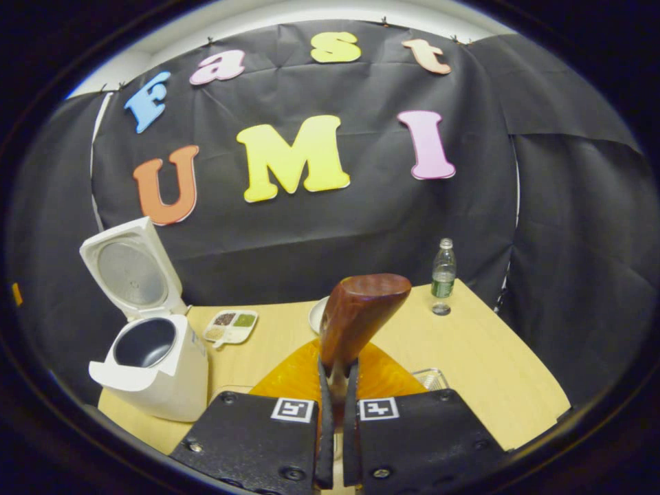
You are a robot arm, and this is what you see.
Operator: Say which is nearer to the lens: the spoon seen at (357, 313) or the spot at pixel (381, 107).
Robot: the spoon seen at (357, 313)
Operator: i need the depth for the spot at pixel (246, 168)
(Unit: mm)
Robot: 681 mm
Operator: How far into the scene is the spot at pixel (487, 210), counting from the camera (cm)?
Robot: 74.8 cm
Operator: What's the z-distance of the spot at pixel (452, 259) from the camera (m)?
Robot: 0.501 m
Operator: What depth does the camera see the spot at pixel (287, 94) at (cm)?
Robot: 61.8 cm
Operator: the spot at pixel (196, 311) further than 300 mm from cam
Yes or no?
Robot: yes
